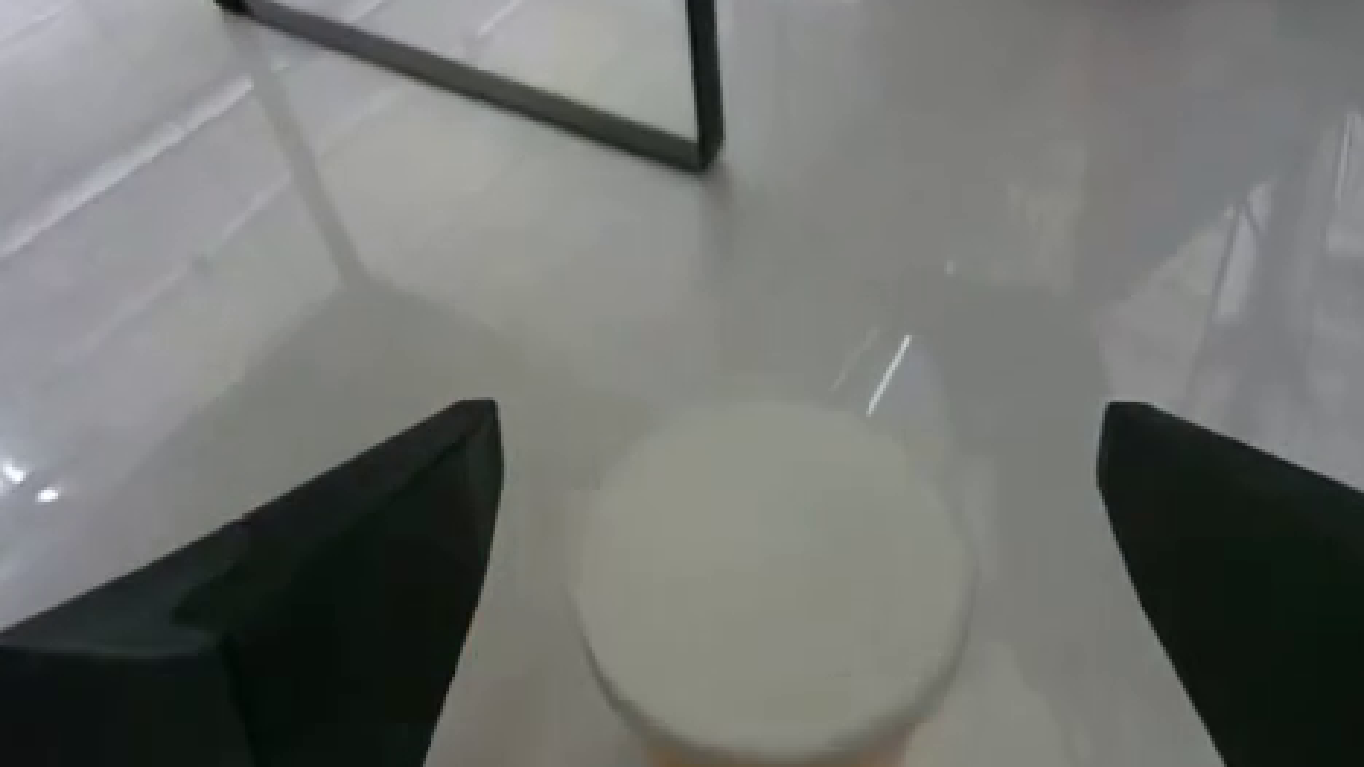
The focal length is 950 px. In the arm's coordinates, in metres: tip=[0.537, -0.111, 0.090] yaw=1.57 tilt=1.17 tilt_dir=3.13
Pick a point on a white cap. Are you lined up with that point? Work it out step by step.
White cap: pixel (770, 575)
Going straight down, the gripper lands at: (801, 476)
Offset right in the image ≈ -0.004 m
Offset up in the image ≈ -0.013 m
Image right, in the arm's axes = (cos(yaw), sin(yaw)) = (cos(1.57), sin(1.57)) = (0.001, 1.000)
Image up, in the arm's axes = (-sin(yaw), cos(yaw)) = (-1.000, 0.001)
Move = offset right × image right + offset up × image up = -0.004 × (0.001, 1.000) + (-0.013) × (-1.000, 0.001) = (0.013, -0.004) m
Goal = tip + move = (0.537, -0.111) + (0.013, -0.004) = (0.550, -0.115) m
Distance to move = √(0.013² + (-0.004)²) = 0.014 m
Lined up (within 0.02 m)? 0.014 < 0.02, so yes
